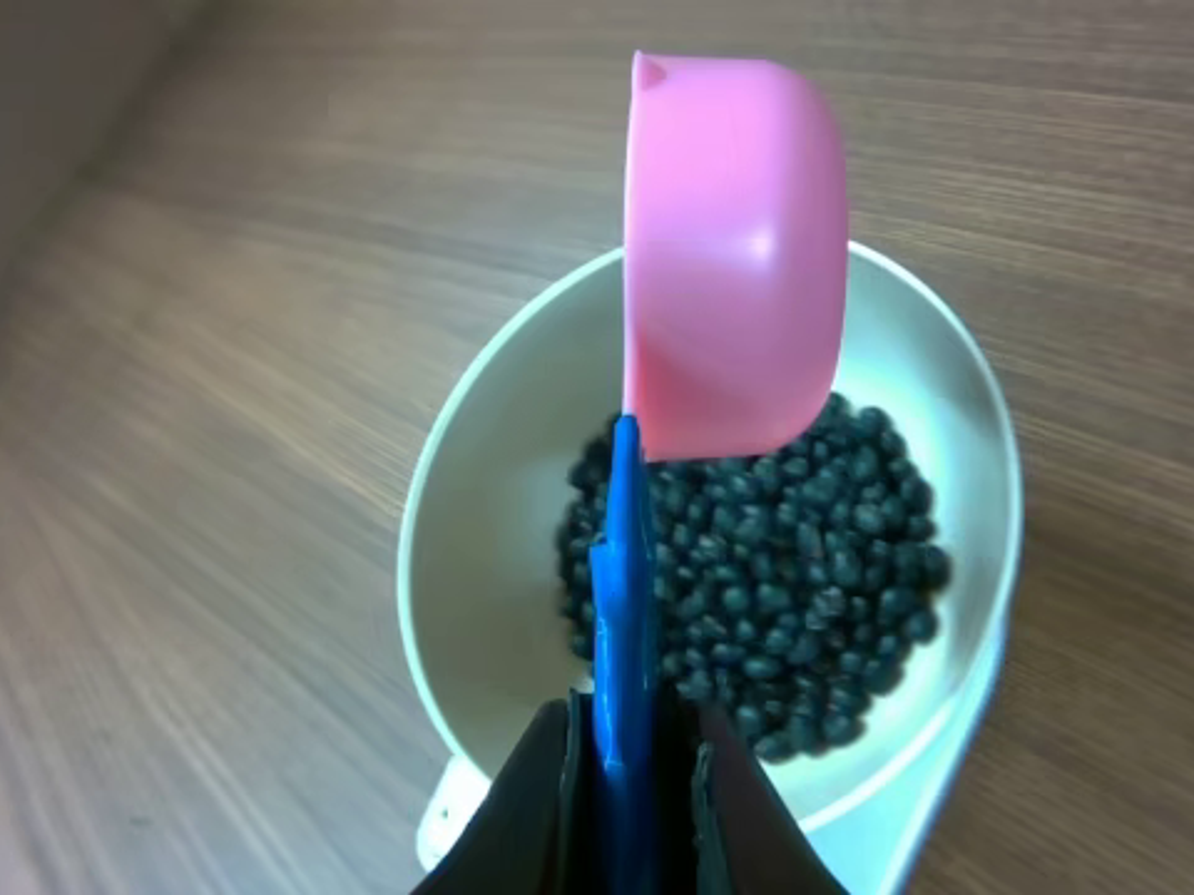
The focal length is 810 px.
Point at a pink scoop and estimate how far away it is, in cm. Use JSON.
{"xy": [737, 160], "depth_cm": 12.1}
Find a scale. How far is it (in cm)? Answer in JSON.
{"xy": [864, 844], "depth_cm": 22.8}
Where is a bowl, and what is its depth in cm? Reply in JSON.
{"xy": [533, 399], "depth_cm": 26.7}
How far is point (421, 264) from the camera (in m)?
0.456
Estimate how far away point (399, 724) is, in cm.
34.3
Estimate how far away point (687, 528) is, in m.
0.244
